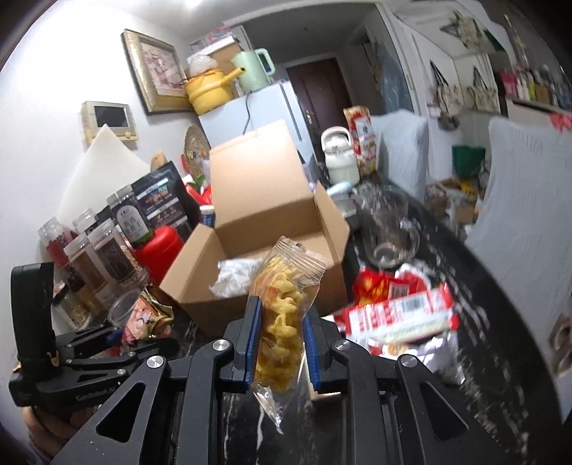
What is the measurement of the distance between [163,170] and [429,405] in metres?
0.562

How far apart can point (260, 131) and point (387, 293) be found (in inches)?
19.82

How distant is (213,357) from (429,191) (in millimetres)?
1915

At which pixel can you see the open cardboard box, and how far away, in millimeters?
(286,229), 489 millimeters

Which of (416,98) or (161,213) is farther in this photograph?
(416,98)

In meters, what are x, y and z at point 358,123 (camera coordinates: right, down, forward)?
(0.252, -0.396, 0.616)

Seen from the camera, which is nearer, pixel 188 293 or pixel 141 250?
pixel 188 293

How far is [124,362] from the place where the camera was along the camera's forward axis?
111 mm

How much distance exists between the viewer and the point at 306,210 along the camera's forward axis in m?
0.466

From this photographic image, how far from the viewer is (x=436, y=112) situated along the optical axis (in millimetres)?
1292

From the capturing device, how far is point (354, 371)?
2.48 inches

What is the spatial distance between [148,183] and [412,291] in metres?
0.541

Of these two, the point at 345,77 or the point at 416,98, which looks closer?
the point at 416,98

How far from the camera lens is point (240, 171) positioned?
0.511m

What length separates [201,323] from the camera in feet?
1.018

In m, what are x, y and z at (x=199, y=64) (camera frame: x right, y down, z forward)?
(-0.394, -0.859, 0.739)

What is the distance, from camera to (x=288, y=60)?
2757mm

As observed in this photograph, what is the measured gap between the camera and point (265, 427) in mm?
184

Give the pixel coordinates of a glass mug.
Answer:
[390, 233]
